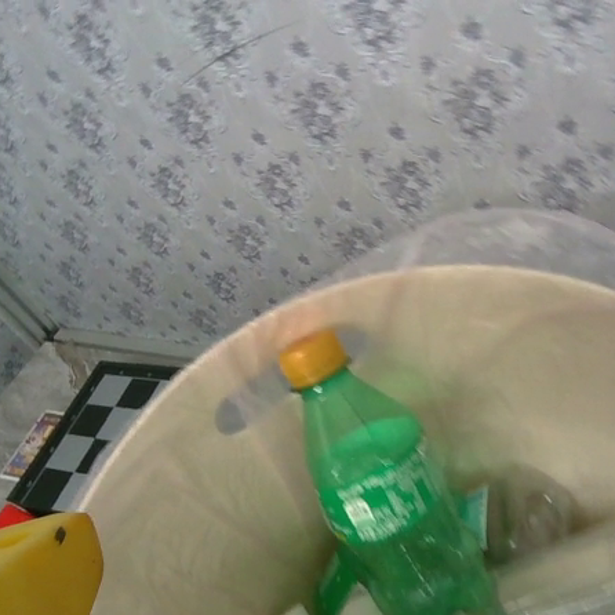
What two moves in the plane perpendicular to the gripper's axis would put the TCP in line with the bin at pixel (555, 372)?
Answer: right: 0.096 metres / down: 0.059 metres
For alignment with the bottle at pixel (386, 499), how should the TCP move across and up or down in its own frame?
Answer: right: 0.012 metres / down: 0.098 metres
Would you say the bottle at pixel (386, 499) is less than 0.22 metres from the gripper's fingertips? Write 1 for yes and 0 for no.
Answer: 1
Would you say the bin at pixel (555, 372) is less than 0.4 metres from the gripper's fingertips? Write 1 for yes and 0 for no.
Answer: 1
